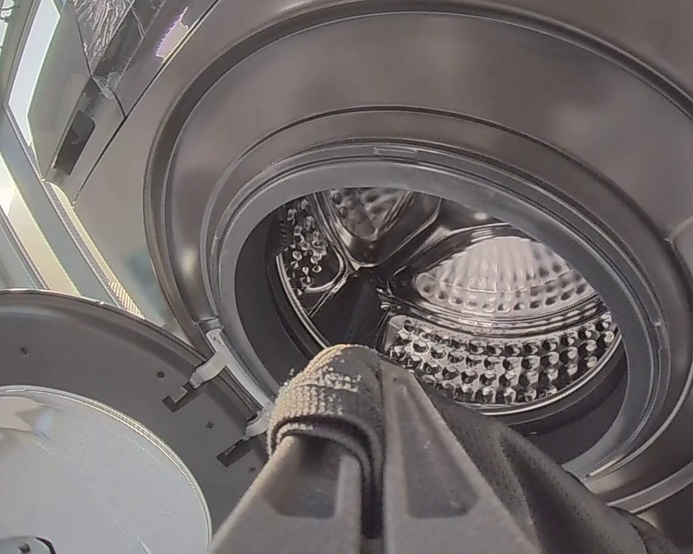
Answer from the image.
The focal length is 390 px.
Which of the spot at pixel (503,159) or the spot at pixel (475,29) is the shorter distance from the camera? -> the spot at pixel (475,29)
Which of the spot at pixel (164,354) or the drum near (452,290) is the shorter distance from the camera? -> the spot at pixel (164,354)
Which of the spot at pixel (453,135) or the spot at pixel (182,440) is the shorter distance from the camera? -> the spot at pixel (453,135)
